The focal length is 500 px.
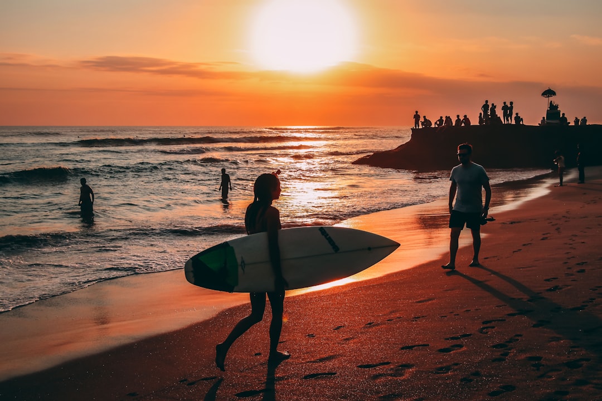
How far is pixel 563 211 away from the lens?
504 inches

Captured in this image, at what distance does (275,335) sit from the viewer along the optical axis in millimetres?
4426

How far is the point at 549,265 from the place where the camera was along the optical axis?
22.4 ft

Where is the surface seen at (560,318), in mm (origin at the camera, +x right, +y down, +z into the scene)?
(2447, 1117, 4688)

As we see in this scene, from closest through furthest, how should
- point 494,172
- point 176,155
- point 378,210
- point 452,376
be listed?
point 452,376 < point 378,210 < point 494,172 < point 176,155

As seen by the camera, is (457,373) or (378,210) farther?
(378,210)

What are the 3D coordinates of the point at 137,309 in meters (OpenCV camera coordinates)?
(-2.33, 1.56, 7.09)

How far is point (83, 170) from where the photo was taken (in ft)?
120

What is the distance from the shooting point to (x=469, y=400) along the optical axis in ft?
11.1

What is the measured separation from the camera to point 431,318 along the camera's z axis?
16.8 feet

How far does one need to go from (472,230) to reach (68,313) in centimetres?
600

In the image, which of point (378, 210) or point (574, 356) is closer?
point (574, 356)

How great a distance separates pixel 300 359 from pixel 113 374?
1.80 m

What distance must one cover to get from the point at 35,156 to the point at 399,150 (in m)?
35.2

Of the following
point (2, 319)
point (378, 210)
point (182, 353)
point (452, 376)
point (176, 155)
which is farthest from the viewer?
point (176, 155)

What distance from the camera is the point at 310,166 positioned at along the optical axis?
4666 centimetres

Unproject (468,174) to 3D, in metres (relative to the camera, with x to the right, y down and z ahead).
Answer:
(2.43, -0.38, 7.20)

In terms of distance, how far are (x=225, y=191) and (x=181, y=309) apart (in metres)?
16.7

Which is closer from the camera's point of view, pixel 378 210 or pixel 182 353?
pixel 182 353

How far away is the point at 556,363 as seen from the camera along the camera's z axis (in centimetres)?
379

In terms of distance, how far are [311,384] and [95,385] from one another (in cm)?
202

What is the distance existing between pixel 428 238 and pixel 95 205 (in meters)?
15.5

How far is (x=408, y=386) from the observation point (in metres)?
3.66
